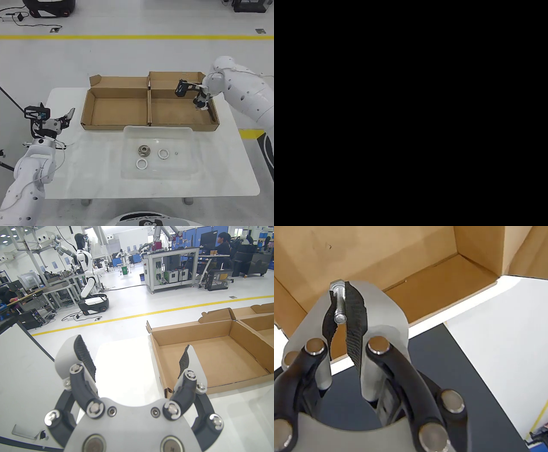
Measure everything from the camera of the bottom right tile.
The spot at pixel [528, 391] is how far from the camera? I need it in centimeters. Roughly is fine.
From the viewpoint of this photo, the spot at pixel [528, 391] is 338 cm away.
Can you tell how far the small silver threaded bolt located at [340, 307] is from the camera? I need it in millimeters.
The z-distance from the camera to the small silver threaded bolt located at [340, 307] is 117 mm.
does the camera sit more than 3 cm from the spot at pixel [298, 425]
yes
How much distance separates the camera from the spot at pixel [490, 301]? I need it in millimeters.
Relative to the camera, the spot at pixel [490, 301] sits at a depth of 1587 mm.
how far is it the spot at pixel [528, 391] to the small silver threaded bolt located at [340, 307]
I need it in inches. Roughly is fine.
The direct distance between the spot at pixel [528, 391] and the small silver threaded bolt located at [340, 307] works out to 146 in.
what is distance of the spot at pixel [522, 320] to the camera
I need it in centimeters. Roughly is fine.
The distance from the camera to the spot at pixel [522, 320] is 191 cm.
